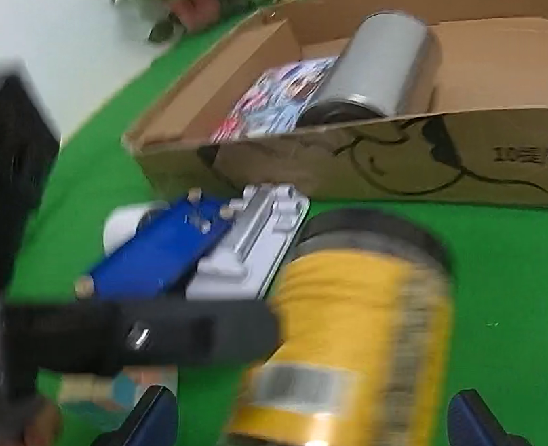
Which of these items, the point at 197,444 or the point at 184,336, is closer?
the point at 184,336

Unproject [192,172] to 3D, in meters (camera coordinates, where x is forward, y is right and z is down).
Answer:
(0.364, -0.073, -0.045)

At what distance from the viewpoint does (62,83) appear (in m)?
0.886

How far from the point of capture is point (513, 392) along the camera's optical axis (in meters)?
0.168

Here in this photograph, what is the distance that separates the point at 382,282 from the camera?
4.84 inches

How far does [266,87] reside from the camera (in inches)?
17.20

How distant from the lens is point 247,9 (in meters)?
1.053

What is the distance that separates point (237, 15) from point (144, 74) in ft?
0.968

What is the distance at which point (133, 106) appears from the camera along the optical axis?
0.807 metres

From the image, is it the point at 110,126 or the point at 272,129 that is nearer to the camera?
the point at 272,129

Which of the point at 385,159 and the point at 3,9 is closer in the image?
the point at 385,159

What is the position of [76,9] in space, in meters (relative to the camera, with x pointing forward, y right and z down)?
(0.881, -0.510, -0.558)

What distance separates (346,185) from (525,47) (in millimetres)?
287

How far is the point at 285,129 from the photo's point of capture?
356mm

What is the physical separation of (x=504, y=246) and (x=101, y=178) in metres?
0.554

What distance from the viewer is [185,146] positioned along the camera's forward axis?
342mm

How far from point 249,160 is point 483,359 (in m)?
0.218

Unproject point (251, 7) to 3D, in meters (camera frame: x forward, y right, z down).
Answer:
(1.067, -0.074, -0.614)

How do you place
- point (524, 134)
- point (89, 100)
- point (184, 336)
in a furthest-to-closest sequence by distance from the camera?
point (89, 100), point (524, 134), point (184, 336)

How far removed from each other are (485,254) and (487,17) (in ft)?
1.294

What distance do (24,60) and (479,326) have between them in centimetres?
101.9

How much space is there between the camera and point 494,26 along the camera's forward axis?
16.77 inches

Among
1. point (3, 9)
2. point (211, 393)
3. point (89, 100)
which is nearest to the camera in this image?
point (211, 393)
